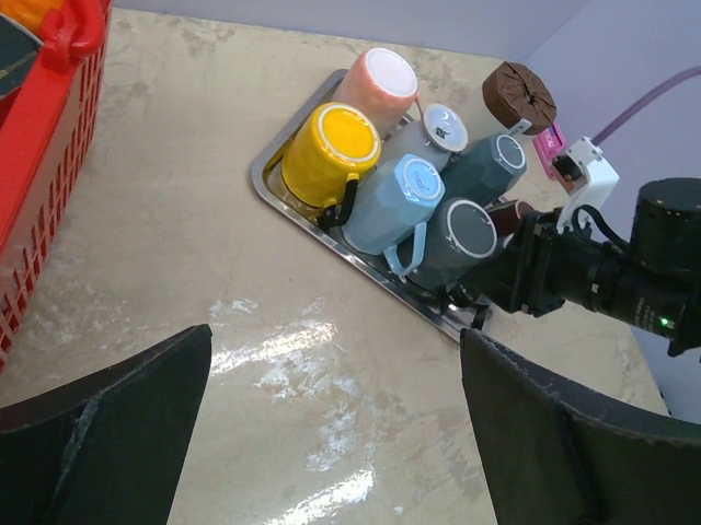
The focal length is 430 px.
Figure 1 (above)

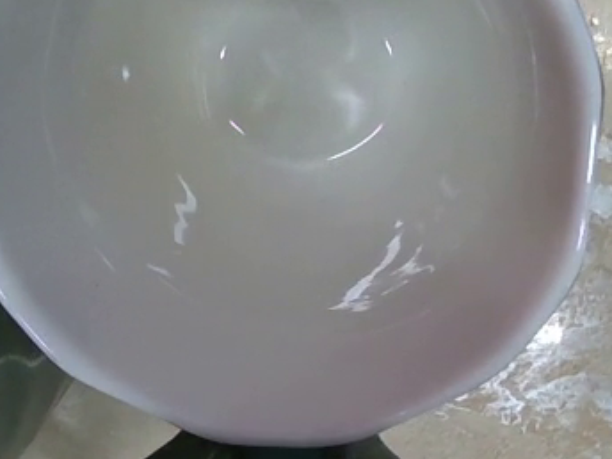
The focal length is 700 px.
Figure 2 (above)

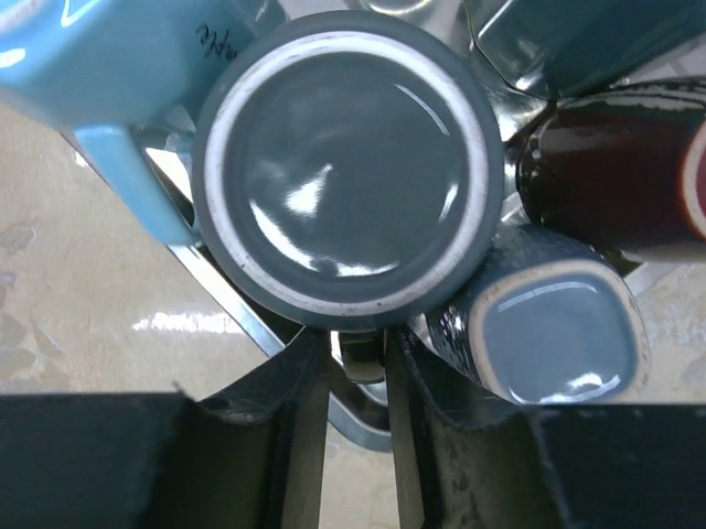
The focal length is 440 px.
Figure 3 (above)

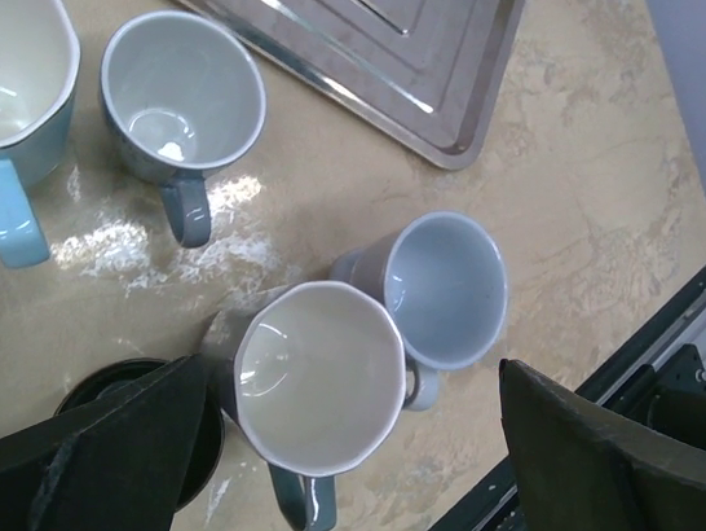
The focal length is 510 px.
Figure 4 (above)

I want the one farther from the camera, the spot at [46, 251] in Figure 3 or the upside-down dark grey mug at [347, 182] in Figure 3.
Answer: The spot at [46, 251] in Figure 3
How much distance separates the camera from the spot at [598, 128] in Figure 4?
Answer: 49.6 cm
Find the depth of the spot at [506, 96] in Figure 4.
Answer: 43.8 cm
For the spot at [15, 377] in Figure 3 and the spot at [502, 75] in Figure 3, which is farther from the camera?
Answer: The spot at [15, 377] in Figure 3
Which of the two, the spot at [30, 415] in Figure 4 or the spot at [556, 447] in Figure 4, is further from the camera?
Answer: The spot at [30, 415] in Figure 4
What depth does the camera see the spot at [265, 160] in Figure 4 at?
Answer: 33.1 cm
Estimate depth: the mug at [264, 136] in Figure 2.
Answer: 11.3 cm
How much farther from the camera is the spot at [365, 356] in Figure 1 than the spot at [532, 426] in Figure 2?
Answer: 24.5 cm
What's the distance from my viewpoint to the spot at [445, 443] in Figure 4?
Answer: 37.9 cm
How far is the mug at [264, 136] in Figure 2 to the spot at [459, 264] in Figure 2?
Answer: 3.7 cm
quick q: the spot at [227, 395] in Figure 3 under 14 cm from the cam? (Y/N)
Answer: Y
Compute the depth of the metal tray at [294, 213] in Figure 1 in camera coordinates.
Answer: 46.7 cm
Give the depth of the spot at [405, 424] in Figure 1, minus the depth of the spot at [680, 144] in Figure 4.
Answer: -11.5 cm
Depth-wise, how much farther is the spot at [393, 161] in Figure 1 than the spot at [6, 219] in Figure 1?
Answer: 28.7 cm
